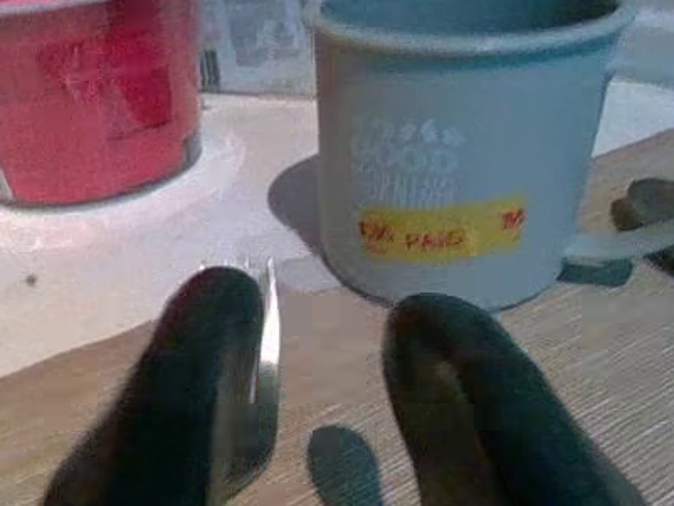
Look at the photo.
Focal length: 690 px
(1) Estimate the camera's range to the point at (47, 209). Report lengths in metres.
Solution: Maybe 0.269 metres.
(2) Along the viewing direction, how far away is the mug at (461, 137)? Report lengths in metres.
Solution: The depth is 0.168 metres.
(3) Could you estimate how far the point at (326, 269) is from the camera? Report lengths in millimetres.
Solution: I'd estimate 222 millimetres.
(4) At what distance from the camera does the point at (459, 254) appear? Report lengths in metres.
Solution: Estimated at 0.187 metres.
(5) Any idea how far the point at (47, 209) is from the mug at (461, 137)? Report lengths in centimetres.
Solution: I get 17.9 centimetres.
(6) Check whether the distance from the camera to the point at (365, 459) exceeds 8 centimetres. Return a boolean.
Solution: true
